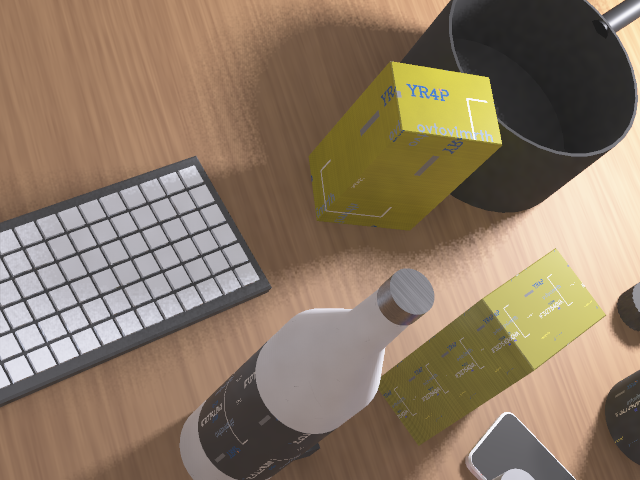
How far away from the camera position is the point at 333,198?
1152 millimetres

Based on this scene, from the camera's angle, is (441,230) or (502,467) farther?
(441,230)

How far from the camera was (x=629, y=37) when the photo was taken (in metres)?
1.466

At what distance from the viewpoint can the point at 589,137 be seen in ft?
4.279

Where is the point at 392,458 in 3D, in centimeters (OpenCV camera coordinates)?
(5.9, 17.8, 110.6)

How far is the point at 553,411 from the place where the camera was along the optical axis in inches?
47.18

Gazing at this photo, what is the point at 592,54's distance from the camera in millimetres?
1305

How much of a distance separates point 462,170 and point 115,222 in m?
0.287

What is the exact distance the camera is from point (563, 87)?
4.412ft

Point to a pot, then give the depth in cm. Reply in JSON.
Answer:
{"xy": [538, 89], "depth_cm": 136.4}

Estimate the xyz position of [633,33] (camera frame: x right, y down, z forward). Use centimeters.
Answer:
(33.9, -22.3, 147.2)

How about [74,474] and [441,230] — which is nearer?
[74,474]

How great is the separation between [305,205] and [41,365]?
0.294 meters

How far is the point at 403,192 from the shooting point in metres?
1.148

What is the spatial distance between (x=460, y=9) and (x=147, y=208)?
38.9 cm

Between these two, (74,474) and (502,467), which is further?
(502,467)

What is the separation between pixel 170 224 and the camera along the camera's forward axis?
3.588ft

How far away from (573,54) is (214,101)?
14.50 inches
